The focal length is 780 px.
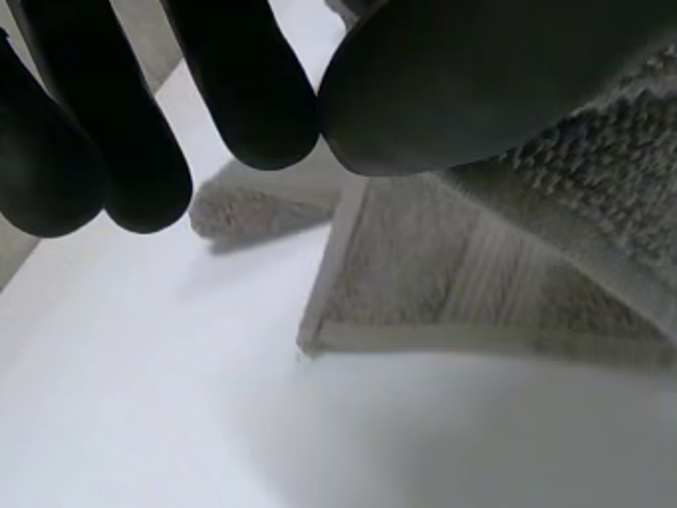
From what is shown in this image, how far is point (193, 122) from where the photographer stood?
0.569 m

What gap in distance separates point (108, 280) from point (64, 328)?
0.042 metres

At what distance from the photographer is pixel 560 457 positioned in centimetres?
19.2

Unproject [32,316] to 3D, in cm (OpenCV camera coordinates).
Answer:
(-22.0, 4.5, 54.5)

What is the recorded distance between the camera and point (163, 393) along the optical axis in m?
0.344

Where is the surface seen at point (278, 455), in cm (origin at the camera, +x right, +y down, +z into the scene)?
(-2.0, 6.8, 26.3)

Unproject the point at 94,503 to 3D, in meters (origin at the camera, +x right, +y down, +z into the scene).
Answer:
(-0.104, 0.107, 0.326)

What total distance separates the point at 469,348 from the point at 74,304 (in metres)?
0.340

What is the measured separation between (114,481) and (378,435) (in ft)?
0.479

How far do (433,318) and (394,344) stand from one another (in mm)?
16

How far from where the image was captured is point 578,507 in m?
0.181

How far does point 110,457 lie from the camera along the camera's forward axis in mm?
341

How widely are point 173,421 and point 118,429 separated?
4.4cm

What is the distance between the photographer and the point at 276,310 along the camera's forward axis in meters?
0.322

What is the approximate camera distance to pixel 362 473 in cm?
23.1

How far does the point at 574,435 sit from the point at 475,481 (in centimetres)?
2.8

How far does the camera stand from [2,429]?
1.481 ft

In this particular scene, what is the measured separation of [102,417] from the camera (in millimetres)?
371
